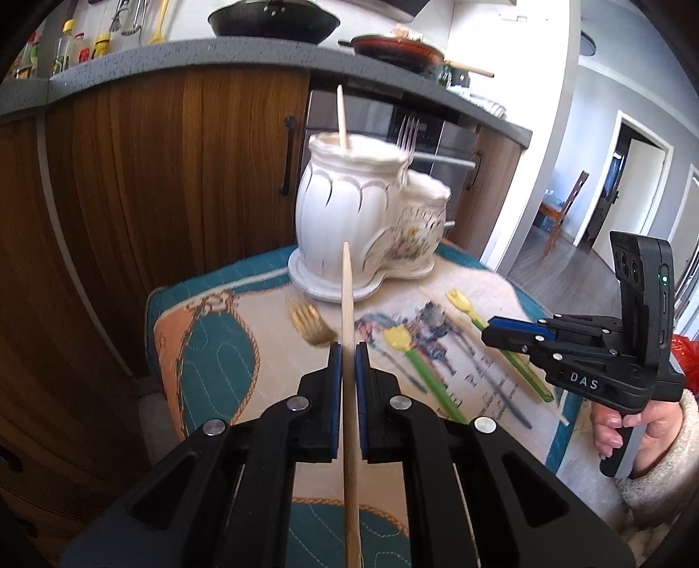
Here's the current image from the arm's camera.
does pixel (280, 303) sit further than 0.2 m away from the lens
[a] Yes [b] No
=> [a] Yes
